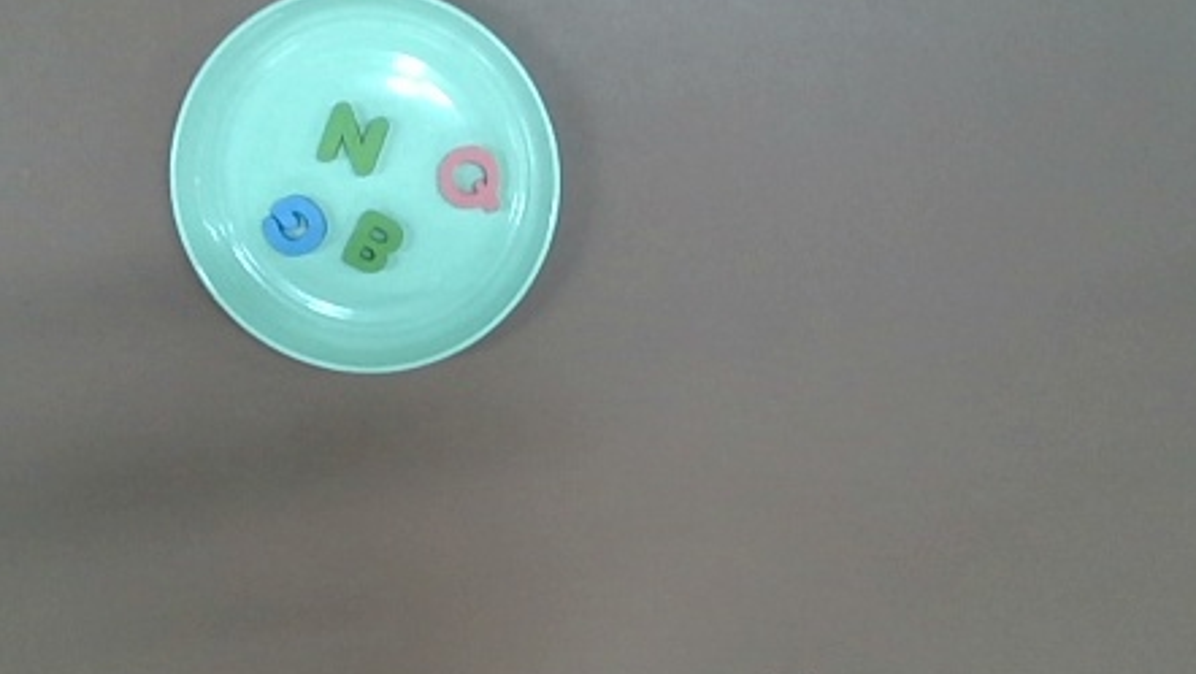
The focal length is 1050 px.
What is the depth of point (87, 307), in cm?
56.9
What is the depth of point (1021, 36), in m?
0.551
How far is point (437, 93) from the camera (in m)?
0.546
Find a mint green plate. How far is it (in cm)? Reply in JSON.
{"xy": [363, 169], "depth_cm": 55.1}
